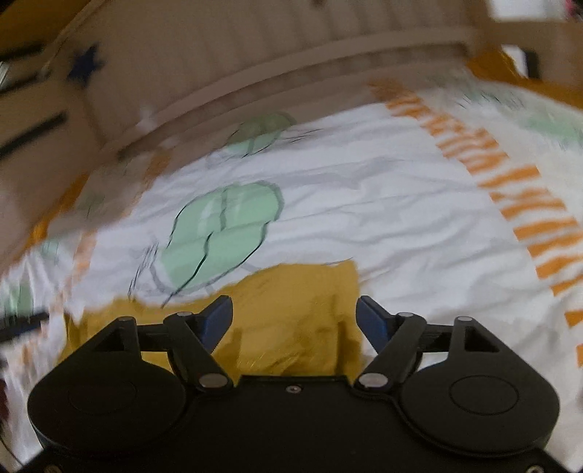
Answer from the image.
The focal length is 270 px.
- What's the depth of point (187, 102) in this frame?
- 97.5 cm.
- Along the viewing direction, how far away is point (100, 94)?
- 95.4 cm.
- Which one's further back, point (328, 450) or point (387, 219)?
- Point (387, 219).
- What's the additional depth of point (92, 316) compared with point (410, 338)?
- 26.2 cm.
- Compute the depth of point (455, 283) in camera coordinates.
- 19.2 cm.
